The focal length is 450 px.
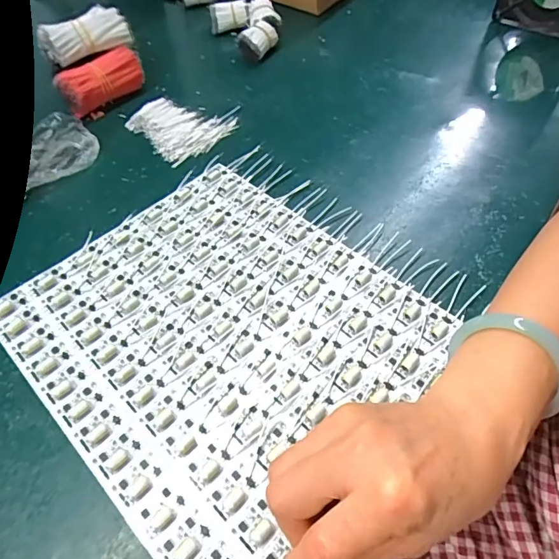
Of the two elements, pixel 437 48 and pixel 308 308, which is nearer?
pixel 308 308

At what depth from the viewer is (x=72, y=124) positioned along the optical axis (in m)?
0.461

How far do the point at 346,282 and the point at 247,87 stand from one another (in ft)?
1.071

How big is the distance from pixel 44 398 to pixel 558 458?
1.144ft

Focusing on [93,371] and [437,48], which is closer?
[93,371]

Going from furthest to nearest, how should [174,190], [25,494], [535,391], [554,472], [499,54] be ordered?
[499,54] → [174,190] → [554,472] → [25,494] → [535,391]

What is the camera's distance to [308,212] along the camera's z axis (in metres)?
0.399

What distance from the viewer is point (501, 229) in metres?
0.377

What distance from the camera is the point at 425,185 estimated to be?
415mm

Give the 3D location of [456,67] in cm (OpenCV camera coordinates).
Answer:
(21.6, -26.0, 54.6)

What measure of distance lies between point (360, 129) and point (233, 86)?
0.582ft

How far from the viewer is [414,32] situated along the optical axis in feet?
2.045

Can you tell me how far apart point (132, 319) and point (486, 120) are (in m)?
0.411

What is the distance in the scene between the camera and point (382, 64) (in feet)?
1.839

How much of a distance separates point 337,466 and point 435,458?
44mm

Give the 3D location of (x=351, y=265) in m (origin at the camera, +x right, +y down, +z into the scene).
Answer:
(0.058, -0.012, 0.359)

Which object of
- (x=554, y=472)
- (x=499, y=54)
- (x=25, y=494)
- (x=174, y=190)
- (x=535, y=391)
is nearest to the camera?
(x=535, y=391)

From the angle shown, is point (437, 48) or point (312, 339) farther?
point (437, 48)

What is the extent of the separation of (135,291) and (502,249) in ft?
0.978

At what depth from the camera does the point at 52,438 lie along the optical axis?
28.6 centimetres

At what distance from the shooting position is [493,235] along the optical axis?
374 mm

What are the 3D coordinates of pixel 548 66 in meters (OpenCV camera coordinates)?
(0.357, -0.282, 0.591)

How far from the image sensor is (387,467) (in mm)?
187
